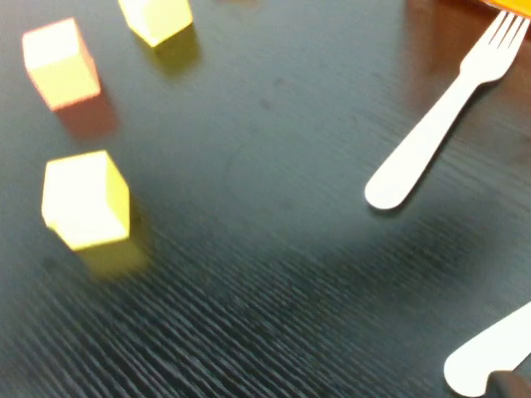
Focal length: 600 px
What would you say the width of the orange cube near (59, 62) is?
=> about 4.4 centimeters
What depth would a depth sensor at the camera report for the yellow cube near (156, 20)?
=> about 43.2 centimeters
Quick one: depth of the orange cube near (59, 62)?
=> about 39.5 centimeters
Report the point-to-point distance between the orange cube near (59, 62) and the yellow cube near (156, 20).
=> about 7.8 centimeters
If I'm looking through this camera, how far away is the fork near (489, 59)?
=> about 38.2 centimeters
